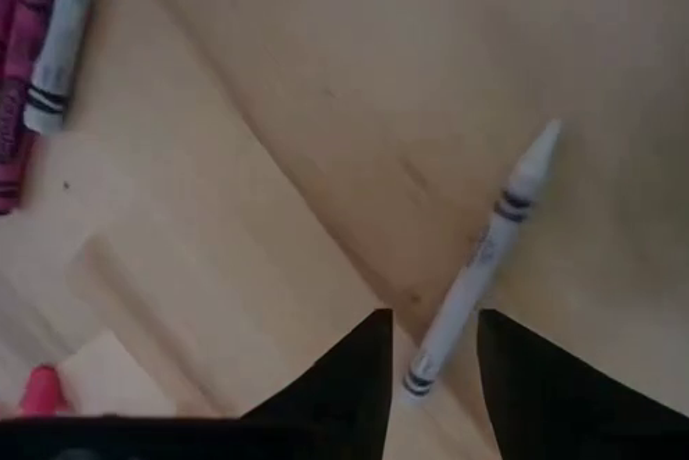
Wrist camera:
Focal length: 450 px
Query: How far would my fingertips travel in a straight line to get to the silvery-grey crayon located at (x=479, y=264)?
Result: 1.0 inches
